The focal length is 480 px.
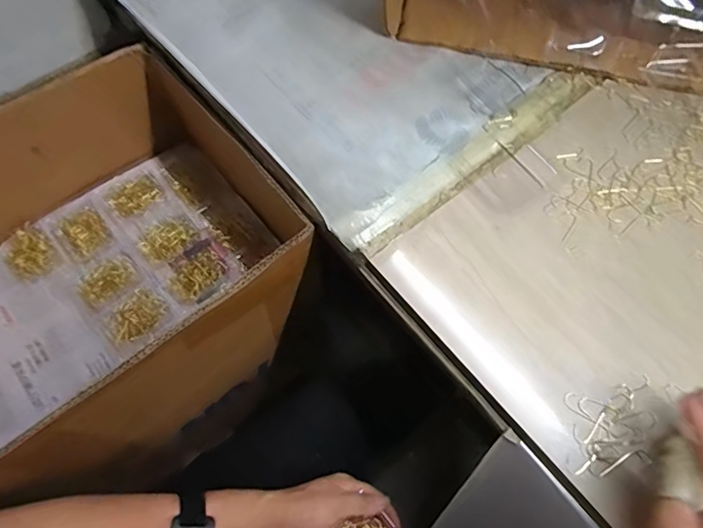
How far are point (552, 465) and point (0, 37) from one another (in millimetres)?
744

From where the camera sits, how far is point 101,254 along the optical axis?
605mm

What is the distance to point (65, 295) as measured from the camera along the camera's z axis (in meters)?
0.587

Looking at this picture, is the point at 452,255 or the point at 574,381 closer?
the point at 574,381

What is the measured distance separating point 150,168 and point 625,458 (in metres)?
0.637

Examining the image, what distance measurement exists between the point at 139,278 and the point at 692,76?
663mm

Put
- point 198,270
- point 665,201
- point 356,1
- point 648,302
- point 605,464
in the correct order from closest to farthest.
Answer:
point 605,464 < point 648,302 < point 665,201 < point 356,1 < point 198,270

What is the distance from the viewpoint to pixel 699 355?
0.389 metres

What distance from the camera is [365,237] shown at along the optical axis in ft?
1.447

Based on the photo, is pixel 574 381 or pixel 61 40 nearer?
pixel 574 381

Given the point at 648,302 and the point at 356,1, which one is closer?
the point at 648,302

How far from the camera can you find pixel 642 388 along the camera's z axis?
37.7 cm

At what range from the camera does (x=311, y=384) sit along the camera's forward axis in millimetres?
707

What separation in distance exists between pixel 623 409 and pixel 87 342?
21.65 inches

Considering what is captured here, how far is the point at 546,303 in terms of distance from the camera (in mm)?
406

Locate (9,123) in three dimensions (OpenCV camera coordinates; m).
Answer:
(-0.367, -0.151, 0.528)

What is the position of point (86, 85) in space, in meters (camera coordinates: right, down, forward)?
(-0.296, -0.200, 0.548)

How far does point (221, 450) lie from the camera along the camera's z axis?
65.0 cm

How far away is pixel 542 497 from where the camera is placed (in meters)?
0.364

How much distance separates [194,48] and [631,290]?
1.635ft

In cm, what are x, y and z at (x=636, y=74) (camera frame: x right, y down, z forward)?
(30.5, -20.3, 50.8)

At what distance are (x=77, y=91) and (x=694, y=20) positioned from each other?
674mm

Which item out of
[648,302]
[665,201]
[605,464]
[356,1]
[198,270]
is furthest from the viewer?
[198,270]
